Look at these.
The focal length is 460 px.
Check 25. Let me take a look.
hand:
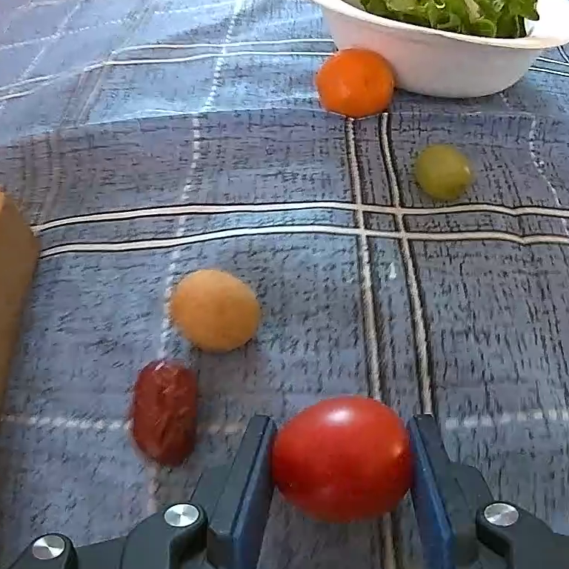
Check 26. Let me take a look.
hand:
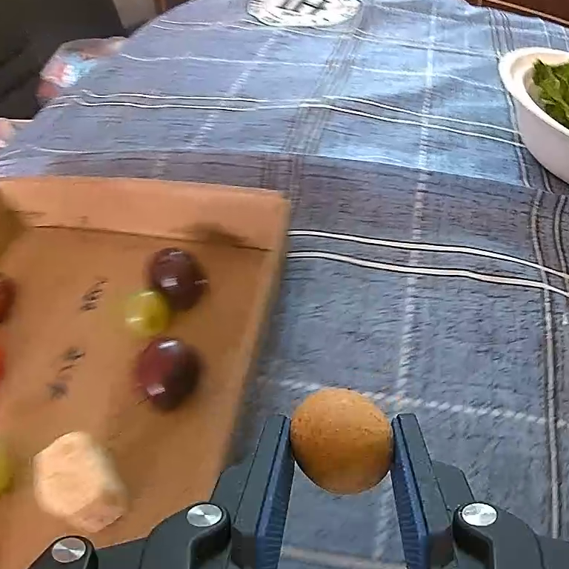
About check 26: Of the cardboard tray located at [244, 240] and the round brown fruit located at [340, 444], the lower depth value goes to the round brown fruit.
